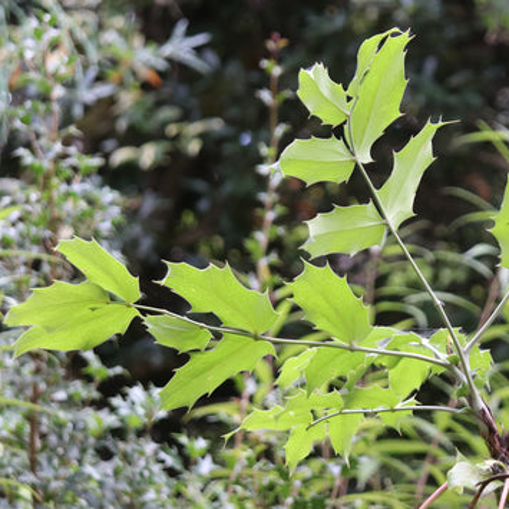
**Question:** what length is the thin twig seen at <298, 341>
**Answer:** 0.191 m.

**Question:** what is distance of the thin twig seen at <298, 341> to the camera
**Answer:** 0.690 m.

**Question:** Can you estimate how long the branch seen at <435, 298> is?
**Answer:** 0.219 m.

